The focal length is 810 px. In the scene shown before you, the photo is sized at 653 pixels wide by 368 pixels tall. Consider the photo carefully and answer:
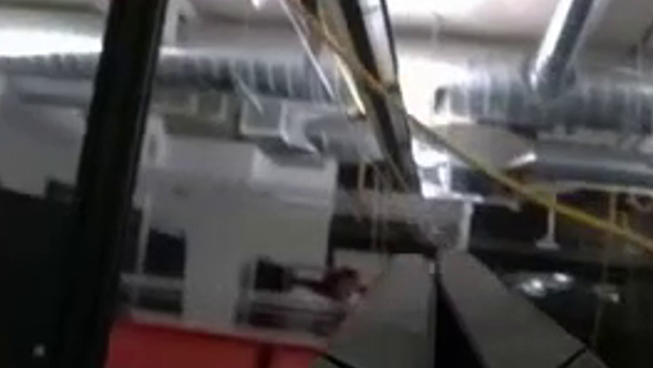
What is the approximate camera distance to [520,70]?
12.006ft

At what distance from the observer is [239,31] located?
3.621m

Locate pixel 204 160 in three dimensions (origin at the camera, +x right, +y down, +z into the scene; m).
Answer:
(-0.590, -0.116, 3.928)

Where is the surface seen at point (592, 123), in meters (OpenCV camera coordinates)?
(1.217, -0.280, 3.683)

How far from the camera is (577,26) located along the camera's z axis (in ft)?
10.395

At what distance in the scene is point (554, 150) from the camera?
3.961 meters

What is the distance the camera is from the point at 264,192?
388.3 cm

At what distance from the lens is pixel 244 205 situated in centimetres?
383.5

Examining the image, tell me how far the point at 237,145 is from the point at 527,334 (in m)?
3.957

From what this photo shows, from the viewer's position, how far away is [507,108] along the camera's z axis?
368.1 cm

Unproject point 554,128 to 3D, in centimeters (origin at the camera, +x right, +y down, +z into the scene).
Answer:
(107.2, -26.4, 378.2)

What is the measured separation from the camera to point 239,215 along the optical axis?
12.478 feet

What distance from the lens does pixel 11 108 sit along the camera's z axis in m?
4.049
